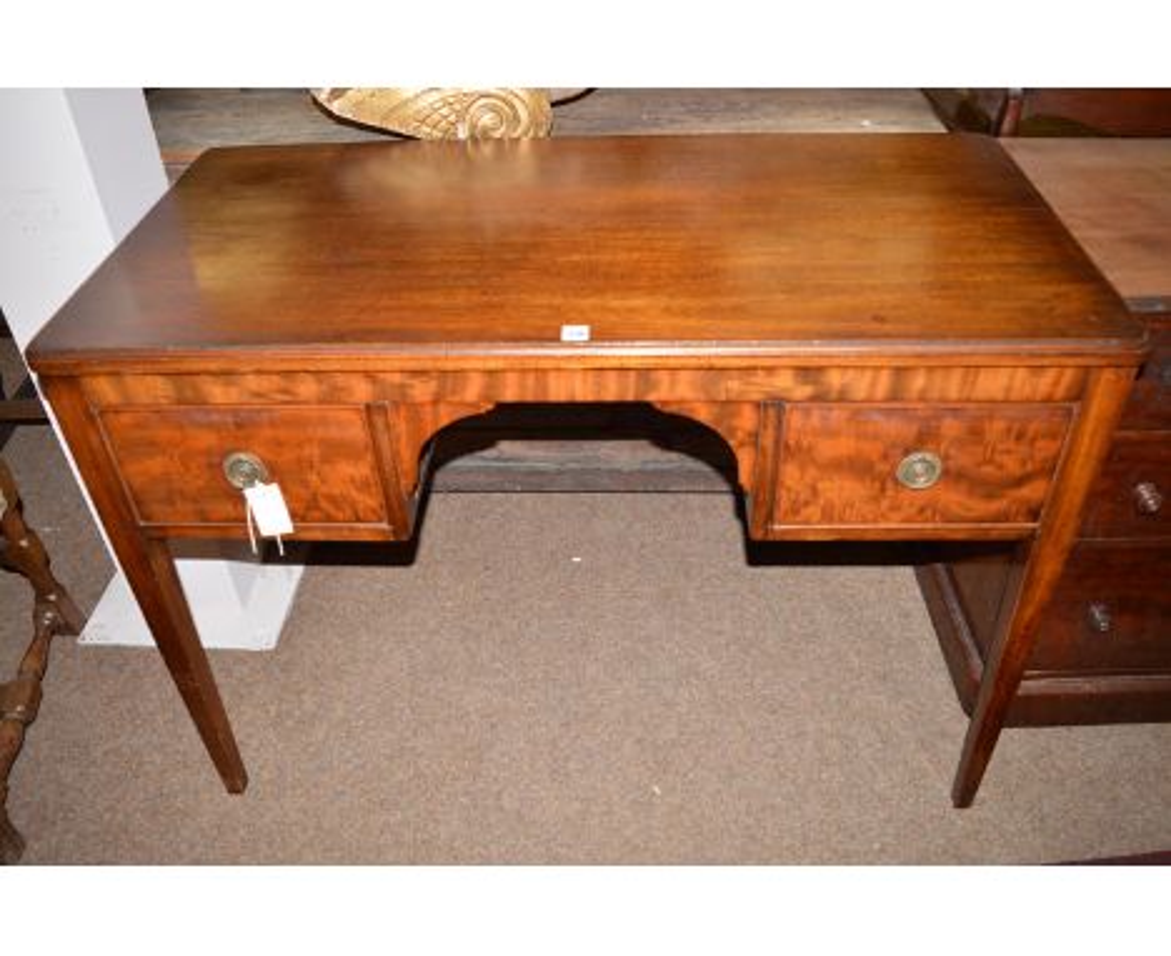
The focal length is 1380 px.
### distance camera the white paper price tag seen at (268, 514)
Around 1.50 m

### Kindly provide the distance between the white paper price tag seen at (268, 514) and the cabinet drawer seen at (907, 456).
Around 0.68 m

### I'd like to know the distance between the wooden desk seen at (684, 309) and the surface at (339, 411).
Around 0.37 m

